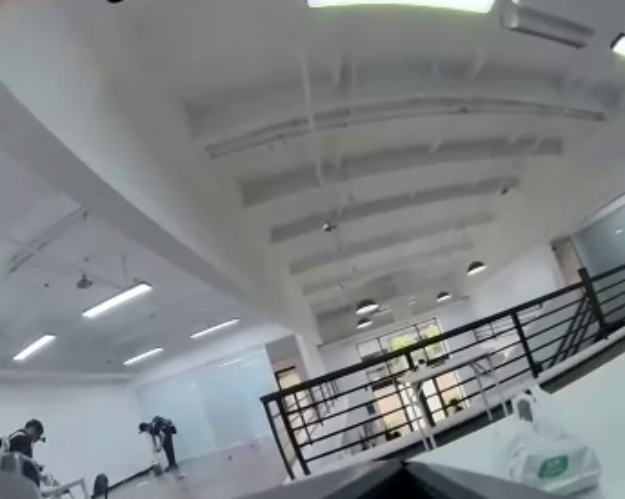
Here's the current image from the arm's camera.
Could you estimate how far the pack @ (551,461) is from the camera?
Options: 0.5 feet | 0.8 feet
0.5 feet

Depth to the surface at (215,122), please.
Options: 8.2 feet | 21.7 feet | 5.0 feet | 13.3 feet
8.2 feet

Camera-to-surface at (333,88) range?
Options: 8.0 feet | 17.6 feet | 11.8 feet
8.0 feet

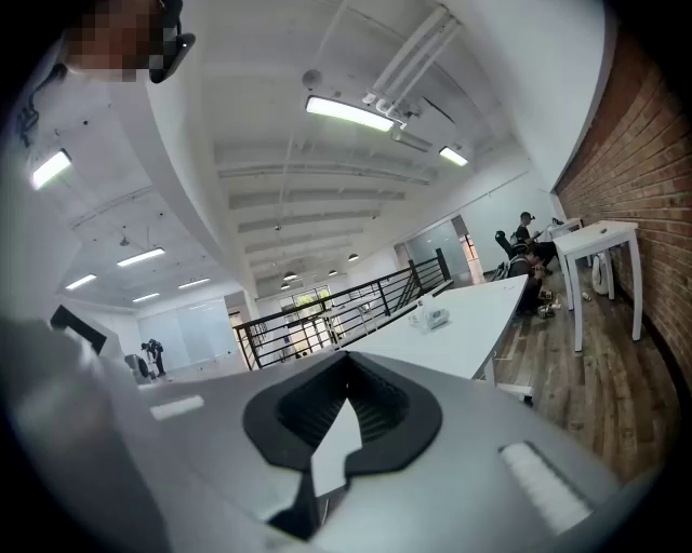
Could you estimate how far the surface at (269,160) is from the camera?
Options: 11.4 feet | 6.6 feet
6.6 feet

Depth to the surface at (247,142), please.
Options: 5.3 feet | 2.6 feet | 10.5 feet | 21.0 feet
5.3 feet

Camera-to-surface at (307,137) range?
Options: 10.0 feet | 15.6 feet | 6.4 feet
6.4 feet

